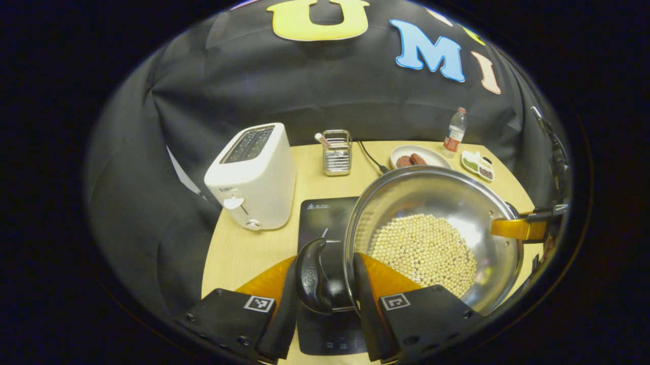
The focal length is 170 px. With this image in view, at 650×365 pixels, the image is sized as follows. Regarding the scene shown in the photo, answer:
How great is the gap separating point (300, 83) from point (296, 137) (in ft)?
0.681

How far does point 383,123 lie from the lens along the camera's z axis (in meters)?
0.504

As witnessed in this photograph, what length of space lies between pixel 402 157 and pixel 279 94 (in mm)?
433

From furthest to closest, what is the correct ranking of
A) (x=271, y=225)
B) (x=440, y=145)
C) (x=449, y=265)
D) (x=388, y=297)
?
1. (x=440, y=145)
2. (x=271, y=225)
3. (x=449, y=265)
4. (x=388, y=297)

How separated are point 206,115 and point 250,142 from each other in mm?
315

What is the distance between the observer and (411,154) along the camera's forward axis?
1.596 ft

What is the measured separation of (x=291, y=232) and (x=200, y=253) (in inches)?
12.72

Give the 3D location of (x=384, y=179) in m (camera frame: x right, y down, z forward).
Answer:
(0.072, -0.007, 0.188)

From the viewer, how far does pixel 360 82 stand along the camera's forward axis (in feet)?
1.260

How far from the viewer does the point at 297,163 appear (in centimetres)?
49.5

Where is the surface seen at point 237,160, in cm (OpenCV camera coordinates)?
(-14.4, -4.5, 23.7)

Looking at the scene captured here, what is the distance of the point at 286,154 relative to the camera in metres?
0.346

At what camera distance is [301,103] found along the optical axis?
1.384 feet

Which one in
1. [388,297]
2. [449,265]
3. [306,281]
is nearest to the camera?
[388,297]

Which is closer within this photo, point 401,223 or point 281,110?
point 401,223

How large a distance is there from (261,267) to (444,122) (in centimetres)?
82.0

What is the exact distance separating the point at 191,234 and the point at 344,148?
1.742 feet

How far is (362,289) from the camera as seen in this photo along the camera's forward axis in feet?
0.258

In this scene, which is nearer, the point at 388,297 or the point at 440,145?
the point at 388,297

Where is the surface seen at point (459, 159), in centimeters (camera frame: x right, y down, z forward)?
(52.9, -11.2, 46.6)

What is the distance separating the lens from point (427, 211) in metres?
0.217

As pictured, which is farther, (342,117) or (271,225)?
(342,117)

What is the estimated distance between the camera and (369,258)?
12.1cm
